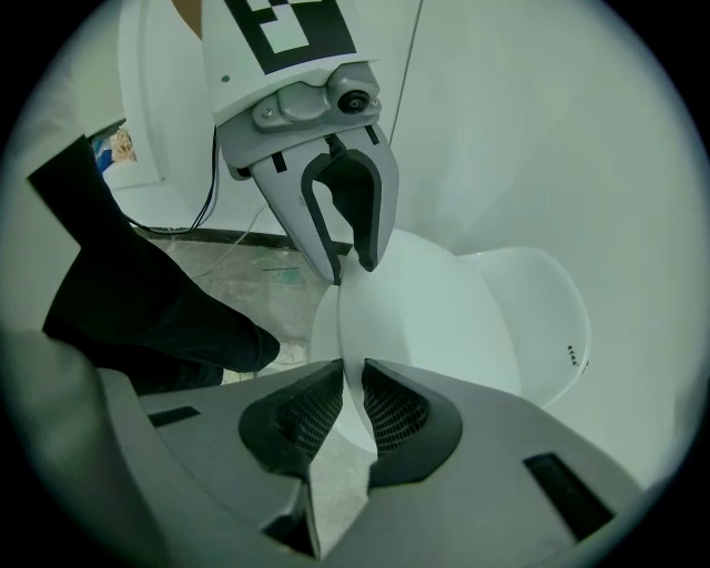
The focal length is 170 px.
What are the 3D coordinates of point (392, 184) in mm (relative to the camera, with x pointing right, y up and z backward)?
(27, 70, -113)

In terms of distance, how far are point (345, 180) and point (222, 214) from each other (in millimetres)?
676

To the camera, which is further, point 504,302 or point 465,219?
point 465,219

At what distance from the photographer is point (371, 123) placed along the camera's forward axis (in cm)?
9.1

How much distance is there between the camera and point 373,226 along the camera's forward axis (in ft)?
0.388

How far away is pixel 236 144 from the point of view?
0.210 feet

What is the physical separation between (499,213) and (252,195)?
1068mm

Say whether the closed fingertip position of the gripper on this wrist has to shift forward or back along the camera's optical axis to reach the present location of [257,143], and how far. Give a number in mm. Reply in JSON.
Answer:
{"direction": "back", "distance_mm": 38}

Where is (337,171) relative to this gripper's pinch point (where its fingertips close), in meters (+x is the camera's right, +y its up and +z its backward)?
(-0.006, 0.137, -0.010)

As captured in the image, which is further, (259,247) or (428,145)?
(259,247)

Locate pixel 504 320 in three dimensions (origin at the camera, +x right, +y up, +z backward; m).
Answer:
(0.355, -0.097, -0.318)

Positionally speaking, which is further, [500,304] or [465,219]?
[465,219]

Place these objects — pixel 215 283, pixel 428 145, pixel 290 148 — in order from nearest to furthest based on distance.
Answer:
pixel 290 148
pixel 428 145
pixel 215 283

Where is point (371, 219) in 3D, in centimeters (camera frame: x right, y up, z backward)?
(1.1, 4.4, -11.7)

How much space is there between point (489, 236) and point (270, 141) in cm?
97.1

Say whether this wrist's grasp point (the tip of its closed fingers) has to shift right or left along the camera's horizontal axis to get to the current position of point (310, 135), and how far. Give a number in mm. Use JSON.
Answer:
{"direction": "left", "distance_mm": 19}

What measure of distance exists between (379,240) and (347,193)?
0.049m

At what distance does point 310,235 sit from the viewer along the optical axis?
0.327 feet

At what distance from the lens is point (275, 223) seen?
2.000 ft

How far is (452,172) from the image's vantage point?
0.515m

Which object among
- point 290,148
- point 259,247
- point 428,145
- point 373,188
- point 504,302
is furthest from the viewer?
point 259,247

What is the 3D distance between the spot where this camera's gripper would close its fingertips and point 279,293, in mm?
582

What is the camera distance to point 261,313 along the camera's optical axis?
1.879 feet

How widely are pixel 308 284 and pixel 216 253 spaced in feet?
1.400

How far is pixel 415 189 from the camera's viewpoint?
578 mm

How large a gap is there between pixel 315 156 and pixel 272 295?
0.612 meters

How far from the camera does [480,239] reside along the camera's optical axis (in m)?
0.754
